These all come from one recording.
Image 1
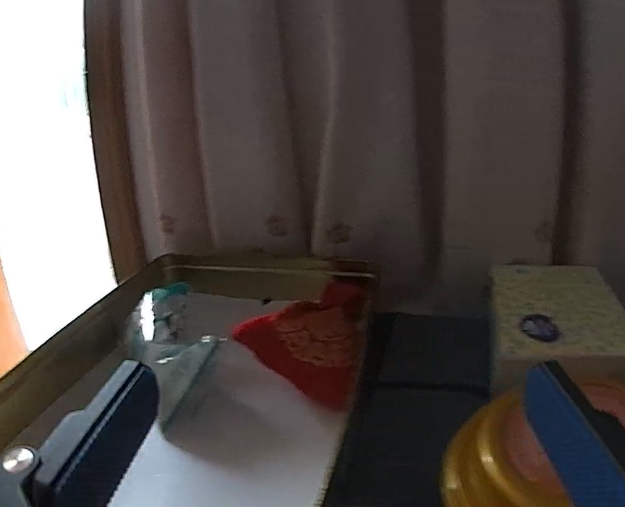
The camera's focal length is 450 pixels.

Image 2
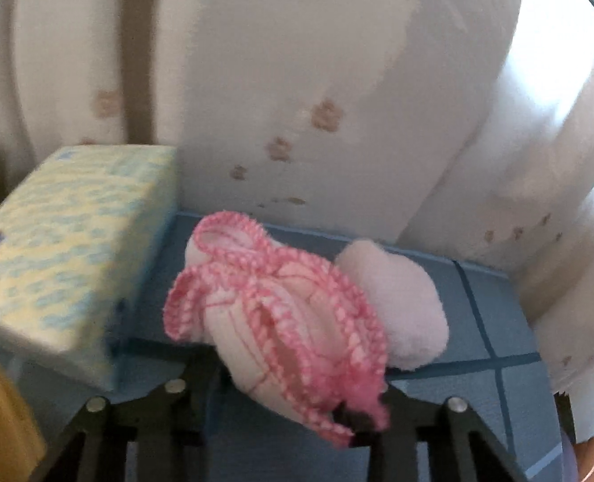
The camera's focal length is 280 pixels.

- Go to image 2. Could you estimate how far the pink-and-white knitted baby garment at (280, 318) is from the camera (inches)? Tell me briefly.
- It's roughly 2.7 inches from the lens.
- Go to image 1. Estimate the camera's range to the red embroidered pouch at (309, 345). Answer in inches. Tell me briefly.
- 9.9 inches, roughly.
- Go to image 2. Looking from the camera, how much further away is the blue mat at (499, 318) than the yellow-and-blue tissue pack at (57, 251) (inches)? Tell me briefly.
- By about 5.0 inches.
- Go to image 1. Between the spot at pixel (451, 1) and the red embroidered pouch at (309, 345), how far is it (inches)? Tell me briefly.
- Approximately 9.4 inches.
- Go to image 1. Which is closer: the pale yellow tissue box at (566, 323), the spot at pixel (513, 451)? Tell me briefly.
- The spot at pixel (513, 451) is nearer.
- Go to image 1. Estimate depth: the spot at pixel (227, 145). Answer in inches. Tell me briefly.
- Depth: 13.1 inches.
